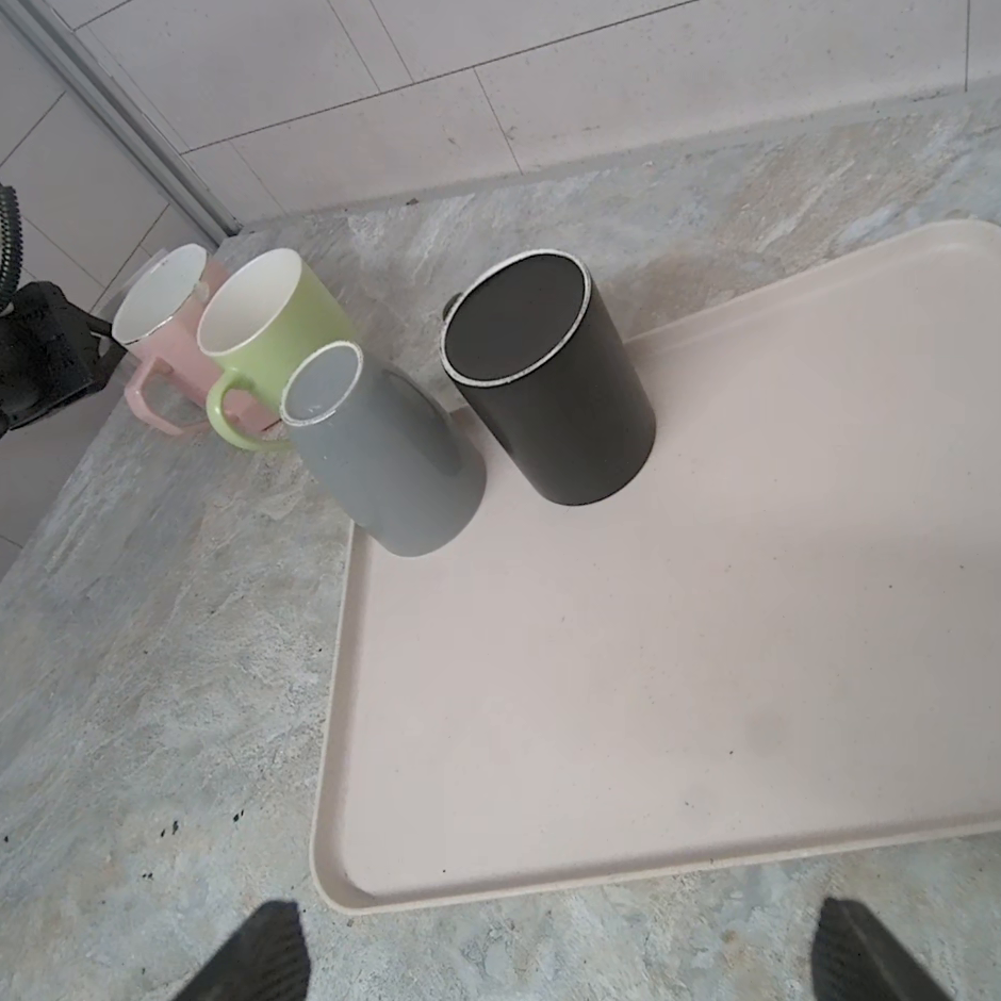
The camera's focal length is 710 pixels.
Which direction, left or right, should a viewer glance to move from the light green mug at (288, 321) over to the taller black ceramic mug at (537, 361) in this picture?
right
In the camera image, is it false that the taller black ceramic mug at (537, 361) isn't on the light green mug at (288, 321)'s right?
yes
